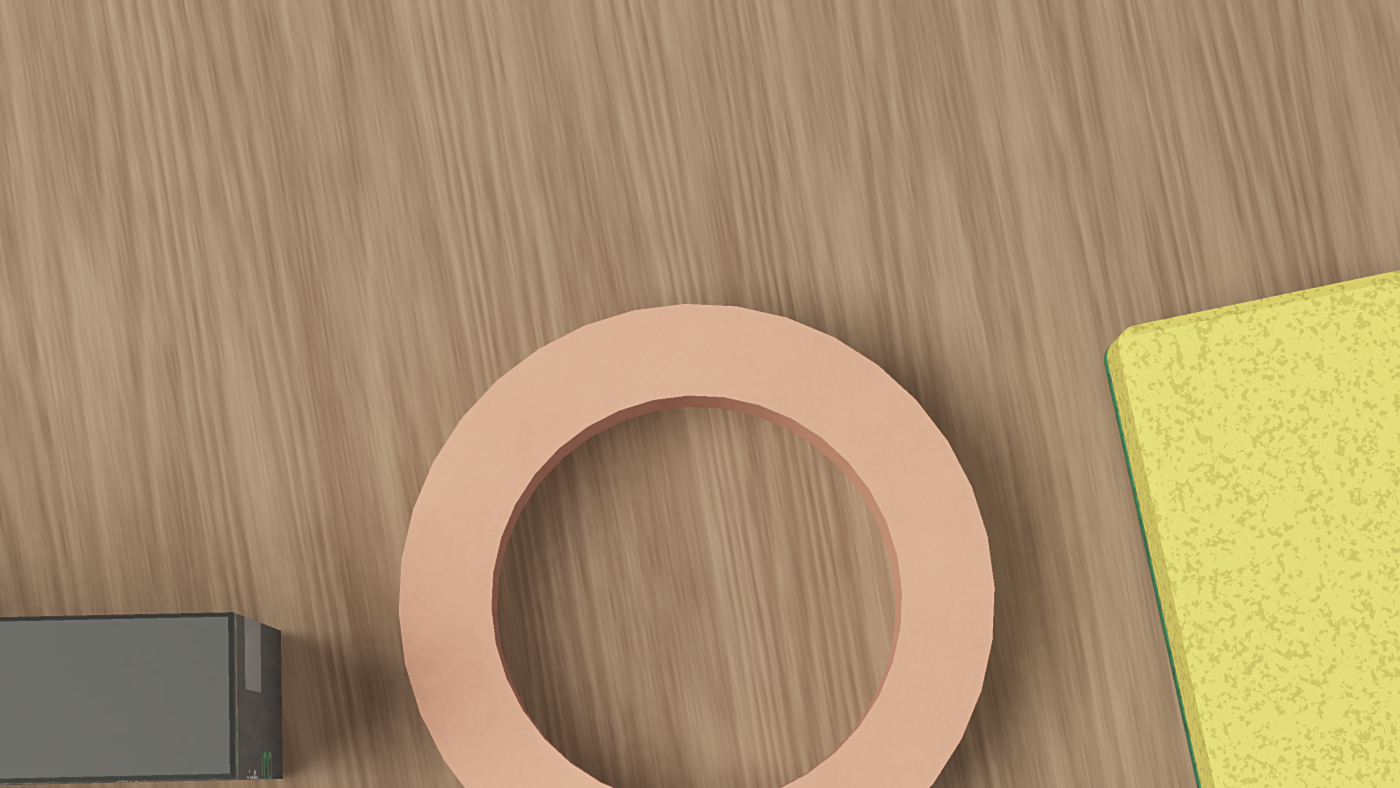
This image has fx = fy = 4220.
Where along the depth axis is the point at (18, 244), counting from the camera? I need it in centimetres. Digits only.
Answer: 81.0
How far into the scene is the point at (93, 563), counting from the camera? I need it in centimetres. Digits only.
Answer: 80.4
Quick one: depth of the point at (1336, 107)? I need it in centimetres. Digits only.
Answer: 81.3
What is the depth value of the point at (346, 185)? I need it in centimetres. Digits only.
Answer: 81.1
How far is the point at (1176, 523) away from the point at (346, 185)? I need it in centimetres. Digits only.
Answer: 17.2
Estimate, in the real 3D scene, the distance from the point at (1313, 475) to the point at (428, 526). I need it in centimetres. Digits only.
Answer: 16.3
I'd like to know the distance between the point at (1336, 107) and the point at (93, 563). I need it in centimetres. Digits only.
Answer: 25.4
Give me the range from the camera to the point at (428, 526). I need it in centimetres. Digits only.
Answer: 78.1
